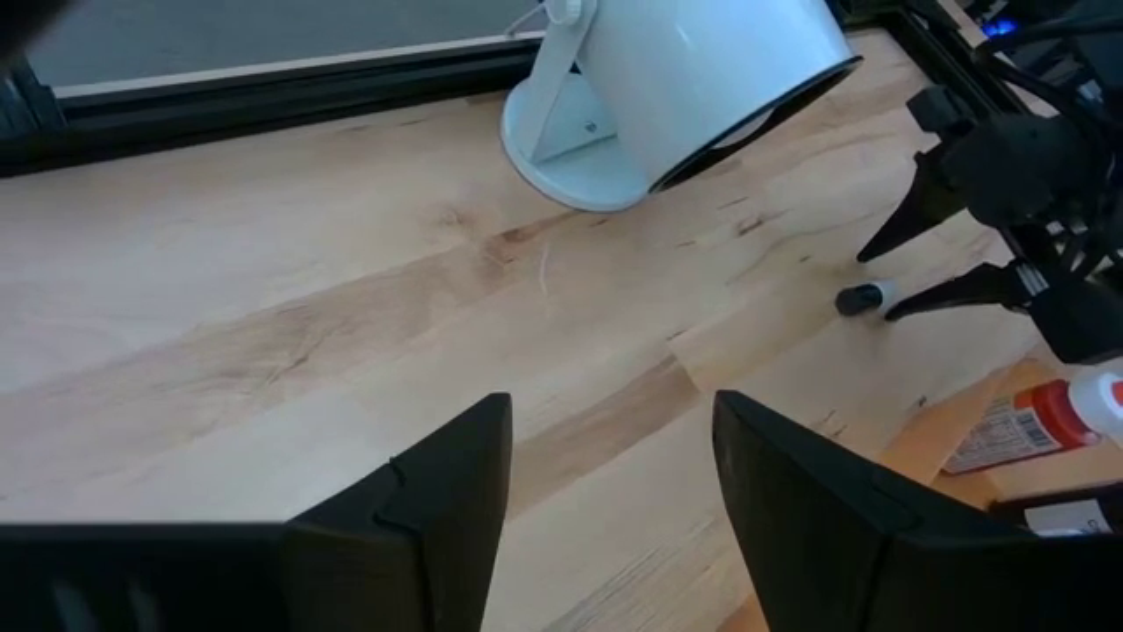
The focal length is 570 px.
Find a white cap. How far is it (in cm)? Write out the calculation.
Pixel: (1094, 388)
Edge pixels: (1095, 374), (1095, 430)
Size in the image = 430 - 374 = 56 px
Actual size: about 2.7 cm
Depth = focal length * actual size / size in the image = 570 * 2.7 / 56 = 27.5 cm
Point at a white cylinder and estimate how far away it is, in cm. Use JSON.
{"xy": [692, 64], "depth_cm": 22.7}
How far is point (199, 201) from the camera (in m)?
0.259
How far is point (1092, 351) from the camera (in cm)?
27.7
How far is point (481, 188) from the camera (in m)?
0.319
